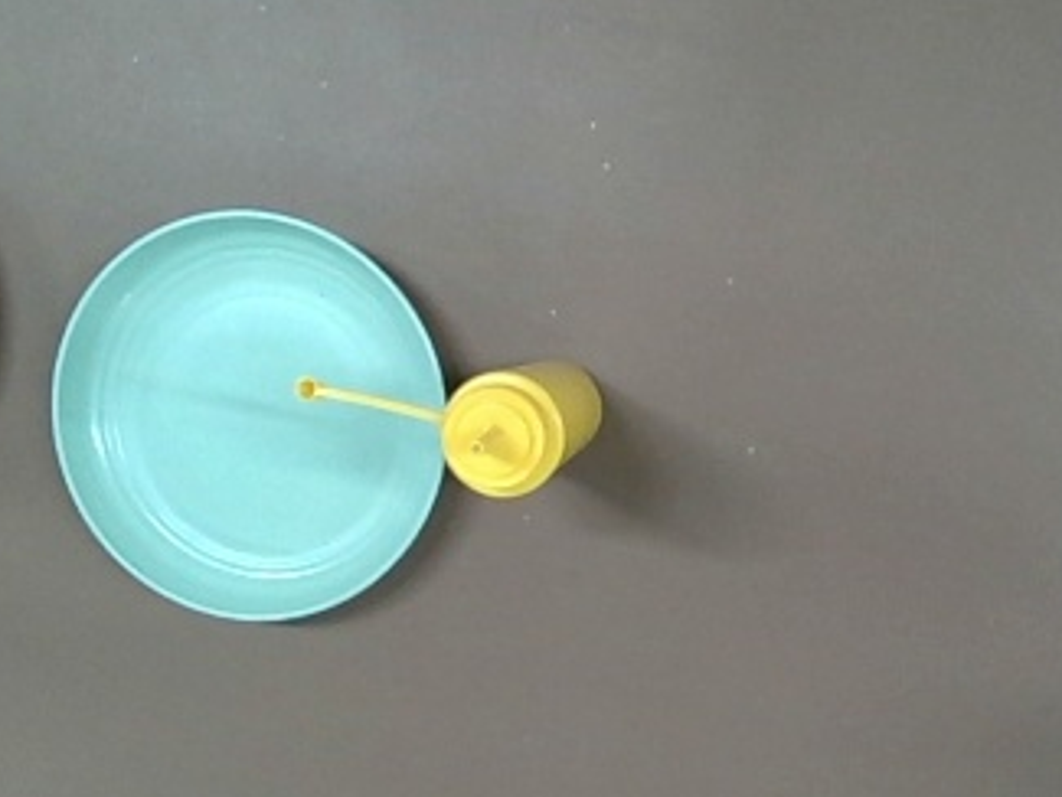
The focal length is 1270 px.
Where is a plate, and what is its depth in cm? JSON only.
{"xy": [259, 504], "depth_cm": 63.3}
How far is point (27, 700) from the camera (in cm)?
67.2
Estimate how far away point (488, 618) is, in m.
0.638
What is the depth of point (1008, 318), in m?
0.590
